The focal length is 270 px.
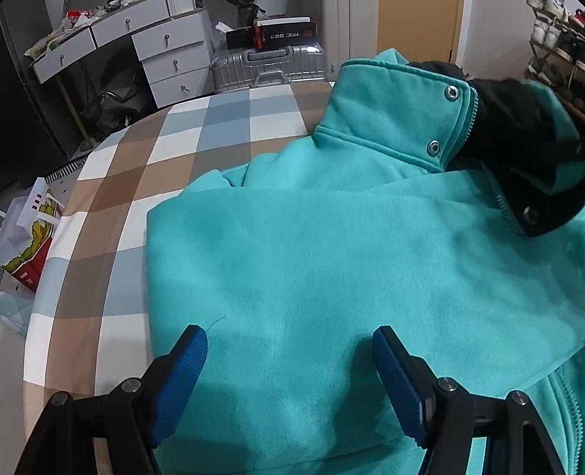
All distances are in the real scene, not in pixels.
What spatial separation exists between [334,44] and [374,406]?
1363mm

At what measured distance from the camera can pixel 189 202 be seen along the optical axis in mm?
160

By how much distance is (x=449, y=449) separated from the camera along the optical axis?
1.66 inches

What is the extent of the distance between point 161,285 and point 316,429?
103 mm

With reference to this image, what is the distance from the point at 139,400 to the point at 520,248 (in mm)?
221

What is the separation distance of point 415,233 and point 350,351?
0.255 feet

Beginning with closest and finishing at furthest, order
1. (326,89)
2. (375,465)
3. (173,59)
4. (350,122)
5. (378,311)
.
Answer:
1. (375,465)
2. (378,311)
3. (350,122)
4. (326,89)
5. (173,59)

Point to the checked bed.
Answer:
(182, 144)

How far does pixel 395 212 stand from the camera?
153 mm

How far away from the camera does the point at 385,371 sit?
0.093 metres

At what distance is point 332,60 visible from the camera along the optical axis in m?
1.101

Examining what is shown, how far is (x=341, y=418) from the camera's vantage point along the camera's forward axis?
0.310ft

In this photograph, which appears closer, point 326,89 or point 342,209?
point 342,209

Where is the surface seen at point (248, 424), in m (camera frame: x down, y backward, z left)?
(0.076, -0.092, 0.018)

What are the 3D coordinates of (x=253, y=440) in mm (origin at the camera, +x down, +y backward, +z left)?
(82, -88, 16)

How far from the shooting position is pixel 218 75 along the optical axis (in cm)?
91.4

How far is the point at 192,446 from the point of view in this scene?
0.282ft

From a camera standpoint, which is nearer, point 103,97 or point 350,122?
point 350,122
